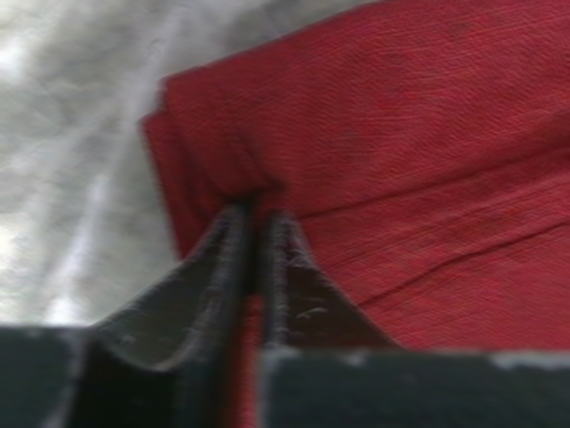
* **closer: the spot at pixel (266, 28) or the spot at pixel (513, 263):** the spot at pixel (266, 28)
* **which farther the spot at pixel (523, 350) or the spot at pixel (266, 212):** the spot at pixel (523, 350)
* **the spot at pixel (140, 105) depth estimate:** 0.14 m
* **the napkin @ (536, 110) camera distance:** 0.16 m
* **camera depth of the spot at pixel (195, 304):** 0.09 m
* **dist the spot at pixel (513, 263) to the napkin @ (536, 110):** 0.05 m
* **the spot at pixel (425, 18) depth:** 0.14 m
